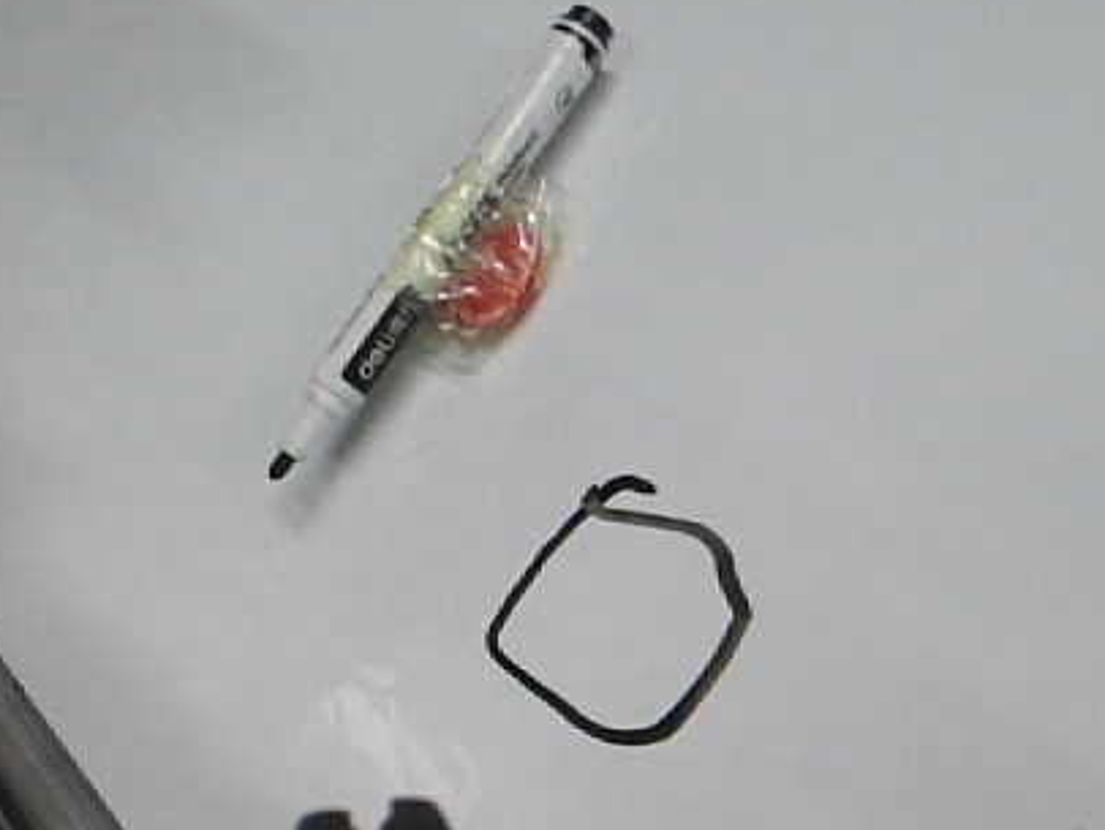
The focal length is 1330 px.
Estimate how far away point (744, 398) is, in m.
0.30
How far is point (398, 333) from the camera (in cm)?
34.2
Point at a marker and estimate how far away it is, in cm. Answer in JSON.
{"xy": [556, 80], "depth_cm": 34.0}
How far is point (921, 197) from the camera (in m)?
0.29
